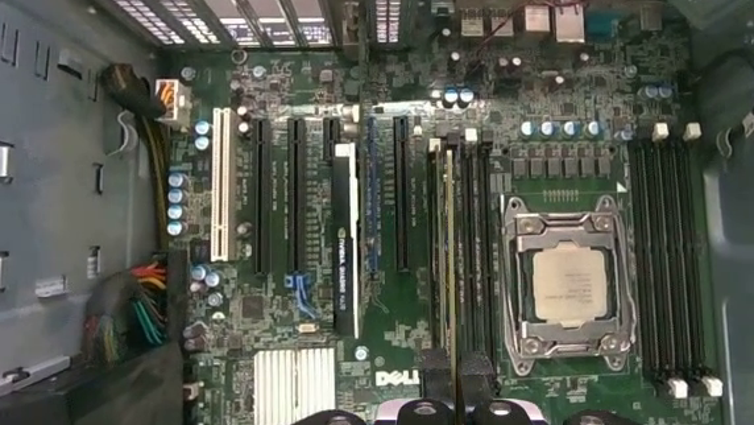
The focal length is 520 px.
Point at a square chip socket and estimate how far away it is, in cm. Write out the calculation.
Pixel: (570, 308)
Edge pixels: (563, 213), (571, 356)
Apparent size = sqrt((571 - 563)^2 + (356 - 213)^2) = 143 px
Real size ≈ 8.3 cm
Depth = focal length * real size / apparent size = 520 * 8.3 / 143 = 30.2 cm
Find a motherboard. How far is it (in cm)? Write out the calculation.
Pixel: (549, 180)
Edge pixels: (191, 275), (704, 232)
Apparent size = sqrt((704 - 191)^2 + (275 - 232)^2) = 515 px
Real size ≈ 30.4 cm
Depth = focal length * real size / apparent size = 520 * 30.4 / 515 = 30.7 cm
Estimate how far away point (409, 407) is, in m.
0.12
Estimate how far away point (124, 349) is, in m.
0.23
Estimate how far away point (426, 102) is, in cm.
31.7
